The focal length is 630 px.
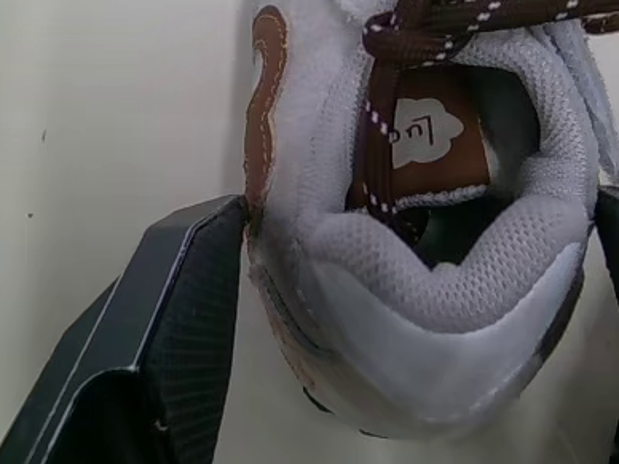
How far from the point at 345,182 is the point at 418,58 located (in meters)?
0.022

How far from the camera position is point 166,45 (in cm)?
16.9

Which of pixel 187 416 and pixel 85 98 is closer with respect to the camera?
pixel 187 416

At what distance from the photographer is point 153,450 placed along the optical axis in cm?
6.8

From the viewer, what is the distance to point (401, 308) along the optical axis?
7.9 centimetres

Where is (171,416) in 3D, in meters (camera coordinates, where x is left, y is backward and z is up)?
(0.014, -0.068, -0.019)

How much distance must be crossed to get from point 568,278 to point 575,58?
0.035 meters

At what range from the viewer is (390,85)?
93 mm

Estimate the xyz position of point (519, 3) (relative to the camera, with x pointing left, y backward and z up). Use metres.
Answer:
(-0.031, -0.089, 0.034)

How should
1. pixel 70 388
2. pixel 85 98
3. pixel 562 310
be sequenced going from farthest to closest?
pixel 85 98, pixel 562 310, pixel 70 388

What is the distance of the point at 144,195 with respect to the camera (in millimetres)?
152

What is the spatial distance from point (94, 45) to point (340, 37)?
0.097 meters

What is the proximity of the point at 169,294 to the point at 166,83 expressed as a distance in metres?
0.107

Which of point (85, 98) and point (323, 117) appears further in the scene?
point (85, 98)

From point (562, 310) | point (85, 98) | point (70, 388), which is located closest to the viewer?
point (70, 388)

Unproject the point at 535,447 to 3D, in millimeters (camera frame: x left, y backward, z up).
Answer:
(-44, -123, -42)

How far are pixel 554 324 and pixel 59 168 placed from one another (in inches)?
4.78

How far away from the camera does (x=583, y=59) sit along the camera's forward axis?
9.5 centimetres

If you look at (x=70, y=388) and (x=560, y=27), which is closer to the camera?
(x=70, y=388)

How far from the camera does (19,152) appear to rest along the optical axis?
6.21 inches

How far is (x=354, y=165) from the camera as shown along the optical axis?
92 mm

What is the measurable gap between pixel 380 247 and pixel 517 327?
2.1 centimetres

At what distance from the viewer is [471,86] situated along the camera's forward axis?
0.101 m
